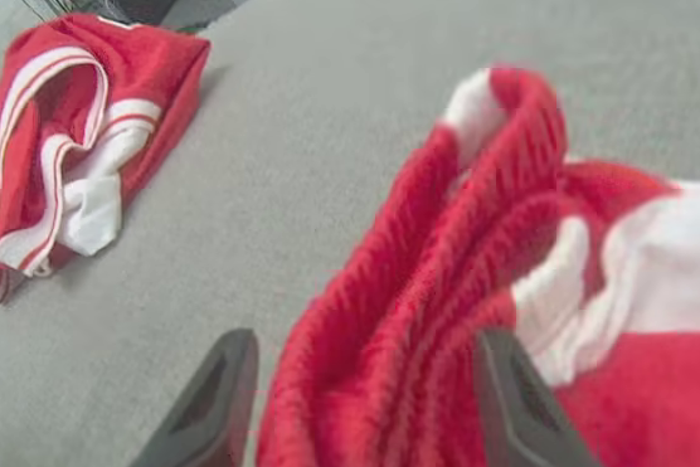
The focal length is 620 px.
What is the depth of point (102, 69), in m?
0.363
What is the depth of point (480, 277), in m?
0.136
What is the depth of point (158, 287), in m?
0.289
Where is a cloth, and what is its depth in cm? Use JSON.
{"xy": [95, 102], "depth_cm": 37.5}
